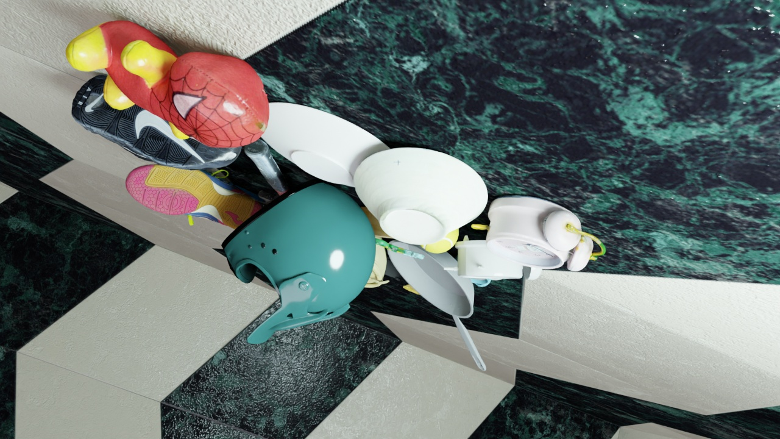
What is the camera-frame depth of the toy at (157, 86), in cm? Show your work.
Edges: (66, 48), (269, 118)
Real size parallel to the image plane ~ 23.9 cm
Size in pixels = sqrt((269 - 66)**2 + (118 - 48)**2) = 215 px
Focal length ~ 560 px
Depth = focal length * real size / size in pixels = 560 * 23.9 / 215 = 62.3 cm
